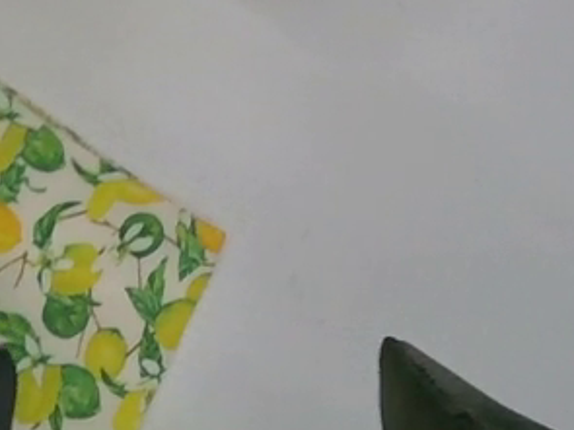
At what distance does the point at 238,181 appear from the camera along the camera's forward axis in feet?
1.15

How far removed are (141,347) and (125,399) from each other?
2.3 cm

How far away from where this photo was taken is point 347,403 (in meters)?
0.37

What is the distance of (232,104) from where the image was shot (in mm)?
351

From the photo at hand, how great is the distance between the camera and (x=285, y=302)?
1.172 ft

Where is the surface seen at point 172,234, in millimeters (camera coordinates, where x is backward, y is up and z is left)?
(-335, -9, 51)

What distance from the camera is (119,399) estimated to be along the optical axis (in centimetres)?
32.1

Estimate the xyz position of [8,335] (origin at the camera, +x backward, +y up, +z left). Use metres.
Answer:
(-0.302, -0.049, 0.113)

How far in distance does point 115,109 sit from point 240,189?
66 mm

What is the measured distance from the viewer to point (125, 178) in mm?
327

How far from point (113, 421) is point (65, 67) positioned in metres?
0.15

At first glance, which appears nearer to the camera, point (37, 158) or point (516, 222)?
point (37, 158)

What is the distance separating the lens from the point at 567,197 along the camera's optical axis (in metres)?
0.44

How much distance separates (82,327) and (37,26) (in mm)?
126

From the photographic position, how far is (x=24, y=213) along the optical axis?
308 mm

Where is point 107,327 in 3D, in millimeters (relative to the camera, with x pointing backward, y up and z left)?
(-320, -48, 76)

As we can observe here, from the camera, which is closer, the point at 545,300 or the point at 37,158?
the point at 37,158

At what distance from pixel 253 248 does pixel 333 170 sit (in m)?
0.06

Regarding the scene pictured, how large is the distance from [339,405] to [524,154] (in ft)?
0.56

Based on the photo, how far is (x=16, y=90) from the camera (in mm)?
309
